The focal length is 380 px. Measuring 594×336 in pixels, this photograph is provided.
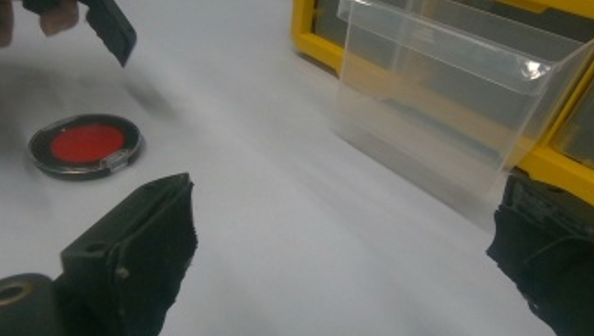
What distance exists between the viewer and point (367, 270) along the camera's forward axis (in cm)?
19.1

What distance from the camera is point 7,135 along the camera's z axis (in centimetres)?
24.7

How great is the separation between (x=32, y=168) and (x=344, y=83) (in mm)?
197

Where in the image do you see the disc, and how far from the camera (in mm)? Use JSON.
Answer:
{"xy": [86, 144], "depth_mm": 235}

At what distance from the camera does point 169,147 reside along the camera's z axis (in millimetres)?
254

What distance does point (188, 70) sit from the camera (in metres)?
0.346

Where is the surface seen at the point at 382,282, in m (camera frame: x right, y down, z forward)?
(0.043, 0.057, 0.187)

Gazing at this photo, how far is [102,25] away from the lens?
24.3 centimetres

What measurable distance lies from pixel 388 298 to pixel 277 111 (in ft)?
0.582

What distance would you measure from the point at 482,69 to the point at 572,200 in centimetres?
11.1

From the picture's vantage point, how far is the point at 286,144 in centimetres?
27.2

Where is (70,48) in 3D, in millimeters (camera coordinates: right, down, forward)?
(-209, -111, 357)

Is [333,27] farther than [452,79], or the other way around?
[333,27]

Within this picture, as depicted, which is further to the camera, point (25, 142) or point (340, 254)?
point (25, 142)

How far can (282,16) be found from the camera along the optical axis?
0.495 metres

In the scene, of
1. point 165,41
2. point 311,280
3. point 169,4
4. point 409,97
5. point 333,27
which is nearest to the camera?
point 311,280

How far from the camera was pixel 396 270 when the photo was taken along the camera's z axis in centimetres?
19.3

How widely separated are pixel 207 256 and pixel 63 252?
0.129 meters
